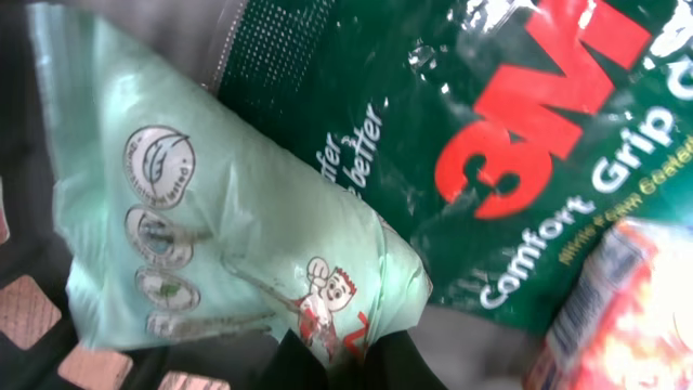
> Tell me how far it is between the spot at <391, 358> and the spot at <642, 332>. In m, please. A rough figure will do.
approx. 0.08 m
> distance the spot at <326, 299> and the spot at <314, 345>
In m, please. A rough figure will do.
approx. 0.01 m
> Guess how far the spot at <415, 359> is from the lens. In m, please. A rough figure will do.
approx. 0.06 m
